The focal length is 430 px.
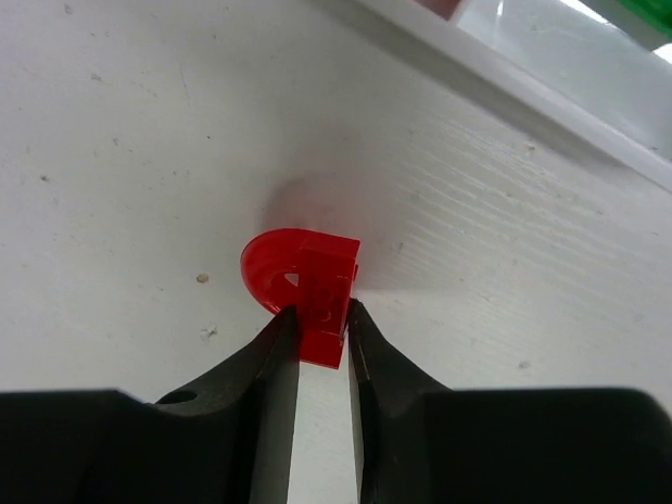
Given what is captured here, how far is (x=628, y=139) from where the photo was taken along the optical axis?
0.383 ft

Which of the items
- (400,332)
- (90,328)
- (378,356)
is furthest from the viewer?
(90,328)

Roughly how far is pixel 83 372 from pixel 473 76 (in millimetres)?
216

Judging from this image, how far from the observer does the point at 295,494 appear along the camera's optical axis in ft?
0.222

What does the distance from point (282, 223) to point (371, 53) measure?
0.206ft

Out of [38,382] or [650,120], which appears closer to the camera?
[650,120]

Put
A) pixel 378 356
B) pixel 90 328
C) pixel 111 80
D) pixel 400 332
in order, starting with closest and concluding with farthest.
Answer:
pixel 378 356
pixel 111 80
pixel 400 332
pixel 90 328

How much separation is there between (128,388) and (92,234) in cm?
8.4

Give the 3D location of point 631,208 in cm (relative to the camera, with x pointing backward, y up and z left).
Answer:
(-12.9, 1.3, -9.0)

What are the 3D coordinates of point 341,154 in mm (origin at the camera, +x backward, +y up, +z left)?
(-138, 31, -2)

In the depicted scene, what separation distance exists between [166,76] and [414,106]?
7.9 centimetres

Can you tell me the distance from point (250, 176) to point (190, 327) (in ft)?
0.250

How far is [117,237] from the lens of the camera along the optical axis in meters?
0.170

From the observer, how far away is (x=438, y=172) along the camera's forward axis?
135 millimetres

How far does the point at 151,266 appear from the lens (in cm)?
17.3

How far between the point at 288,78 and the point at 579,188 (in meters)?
0.095

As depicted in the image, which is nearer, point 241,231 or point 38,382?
point 241,231

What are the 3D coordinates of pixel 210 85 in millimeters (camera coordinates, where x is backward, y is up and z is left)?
(-136, 53, 40)

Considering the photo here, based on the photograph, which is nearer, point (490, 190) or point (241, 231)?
point (490, 190)

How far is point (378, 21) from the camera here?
0.388 ft

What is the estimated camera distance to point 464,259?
146mm

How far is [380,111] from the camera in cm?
13.0

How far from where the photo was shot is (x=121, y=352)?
0.199m
